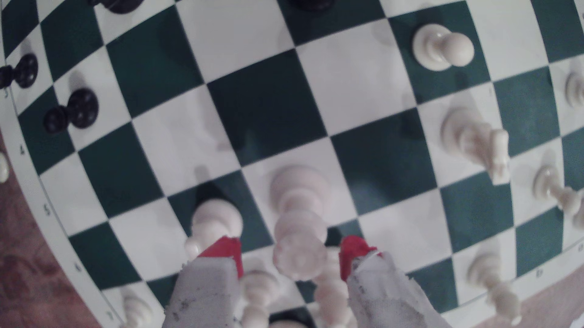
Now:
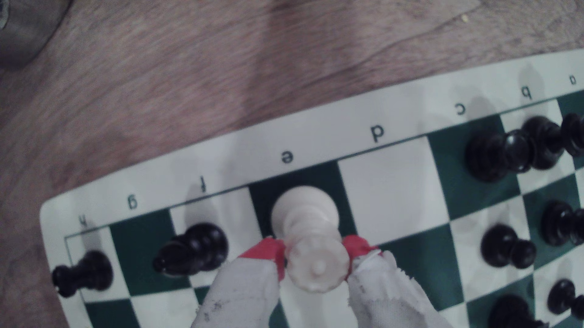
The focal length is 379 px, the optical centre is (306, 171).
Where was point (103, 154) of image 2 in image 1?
out of view
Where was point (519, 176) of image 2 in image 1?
out of view
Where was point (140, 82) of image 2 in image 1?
out of view
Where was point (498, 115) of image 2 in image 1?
out of view
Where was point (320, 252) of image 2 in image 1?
moved
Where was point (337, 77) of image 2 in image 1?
out of view
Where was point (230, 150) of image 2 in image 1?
out of view
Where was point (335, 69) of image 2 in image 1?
out of view
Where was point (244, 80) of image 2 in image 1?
out of view
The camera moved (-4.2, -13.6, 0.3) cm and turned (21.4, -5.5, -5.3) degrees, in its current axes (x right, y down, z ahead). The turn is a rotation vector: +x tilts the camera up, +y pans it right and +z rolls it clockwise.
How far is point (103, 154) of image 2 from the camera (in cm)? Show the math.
Same point in image 1: out of view, so can't triangulate
Depth ≈ 16.3 cm
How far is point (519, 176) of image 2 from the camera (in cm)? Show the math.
Same point in image 1: out of view, so can't triangulate
Depth ≈ 14.2 cm
